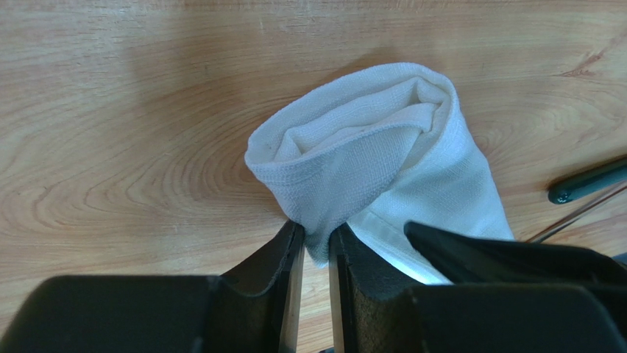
Give the depth of the surface at (430,170) relative to the camera. [meters] A rough figure will do.
=> It's roughly 0.15 m from the lens.
How far apart, point to point, are the white cloth at pixel (368,140) and the surface at (430,170)? [meters] A rough figure will do.
=> That's roughly 0.05 m.
Estimate the camera's range to the thin coppery shaft at pixel (569,219). [meters] A rough figure will do.
=> The camera is 0.24 m from the thin coppery shaft at pixel (569,219).
which one is more distant the dark handle at pixel (589,182) or the white cloth at pixel (368,140)
=> The dark handle is more distant.
Checking: how far is the surface at (304,58) from my camera right now? [meters] A rough figure will do.
=> About 0.11 m.
What's the camera depth reading for the surface at (583,176)? [meters] A rough figure will do.
=> 0.21 m, roughly.
